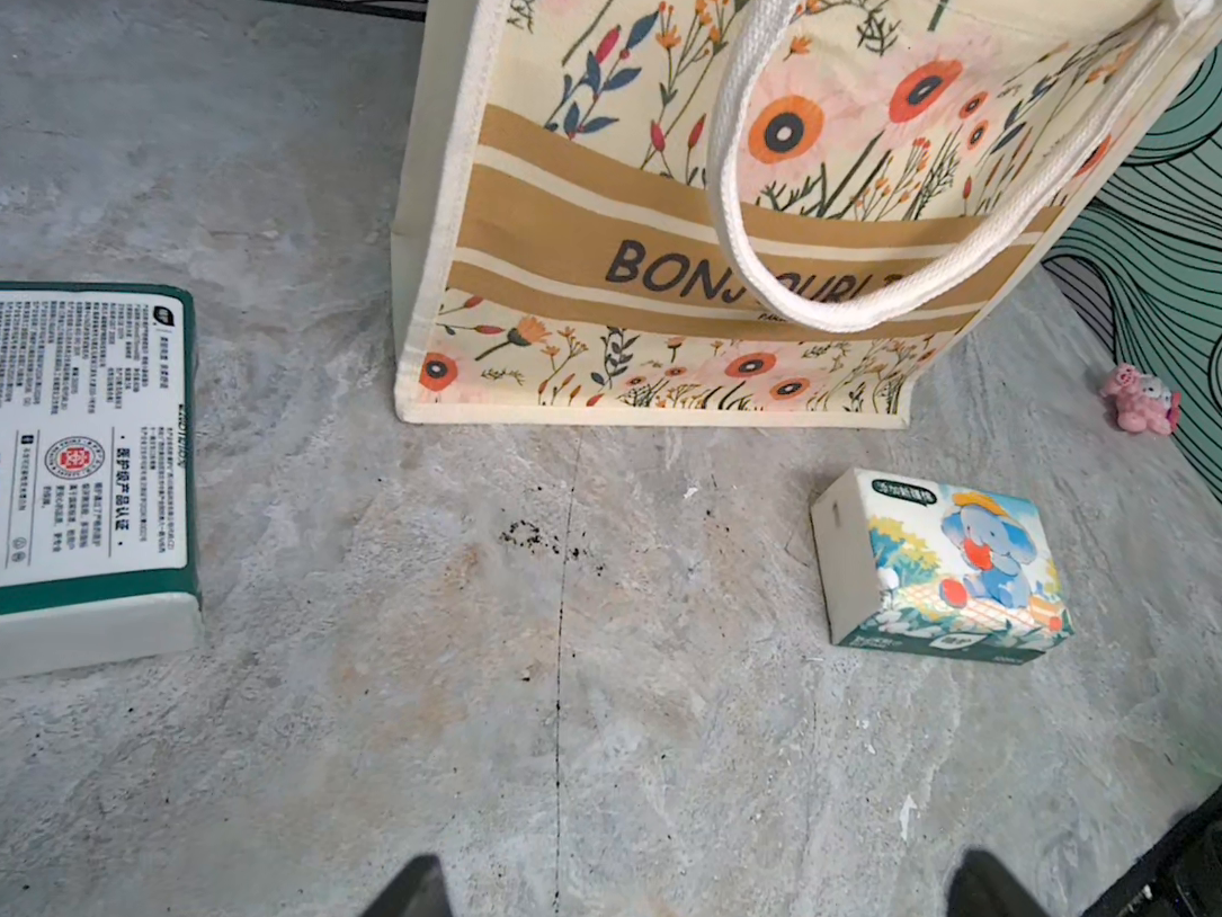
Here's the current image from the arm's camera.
[request] If this picture were projected onto a screen, which side would the floral tissue pack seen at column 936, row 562 be on for the audience in front: left or right?
[reply] Right.
[request] Suppose the floral tissue pack gets flicked horizontally so it crosses the whole picture before leaving. Does it go right or left?
[reply] Left.
